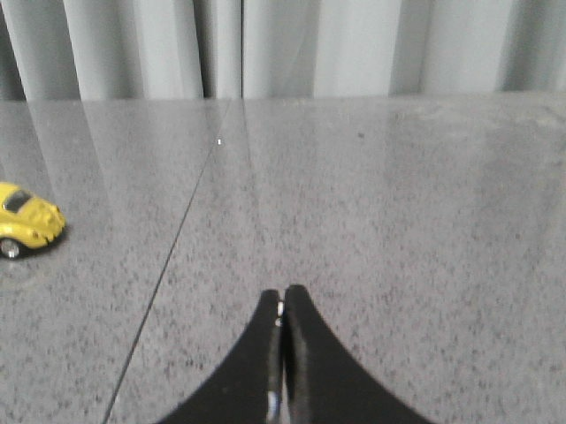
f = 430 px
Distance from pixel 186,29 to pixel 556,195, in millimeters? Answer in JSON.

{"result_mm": 508}

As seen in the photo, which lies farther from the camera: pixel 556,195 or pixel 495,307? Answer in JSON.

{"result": "pixel 556,195"}

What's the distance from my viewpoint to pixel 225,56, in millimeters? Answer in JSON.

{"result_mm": 646}

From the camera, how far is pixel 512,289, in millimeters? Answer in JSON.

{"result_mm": 251}

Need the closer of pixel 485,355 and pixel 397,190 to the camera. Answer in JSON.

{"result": "pixel 485,355"}

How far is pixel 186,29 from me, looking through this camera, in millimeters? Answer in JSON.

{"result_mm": 625}

